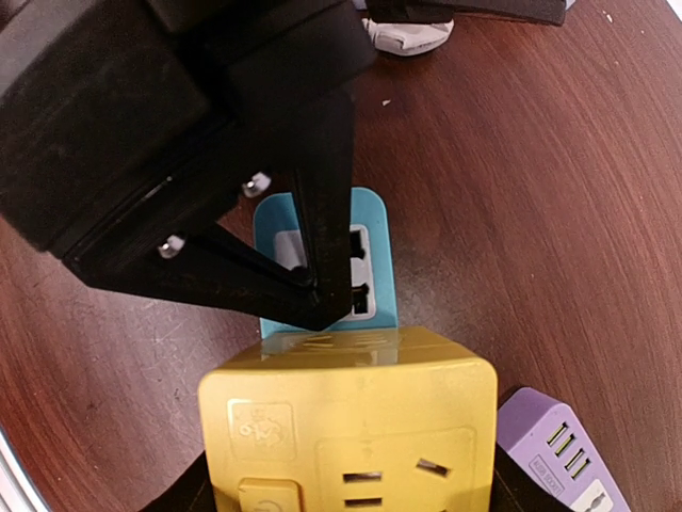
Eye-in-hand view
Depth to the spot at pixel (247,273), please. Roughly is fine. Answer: Around 9 cm
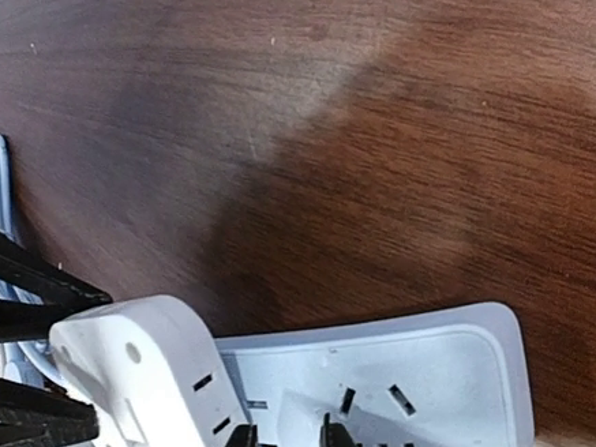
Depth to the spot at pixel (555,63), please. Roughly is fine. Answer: Around 9 cm
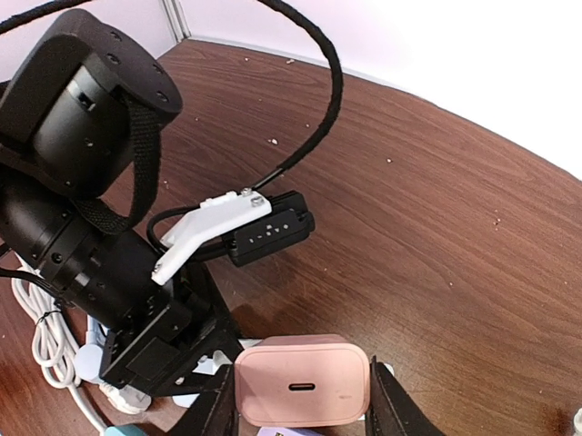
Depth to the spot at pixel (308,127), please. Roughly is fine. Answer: Around 38 cm
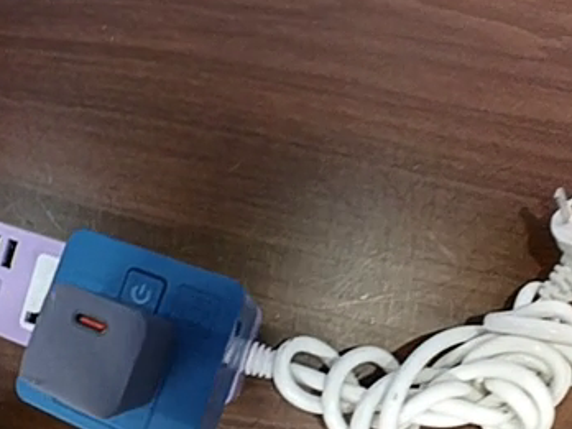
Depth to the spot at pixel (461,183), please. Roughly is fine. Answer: Around 26 cm
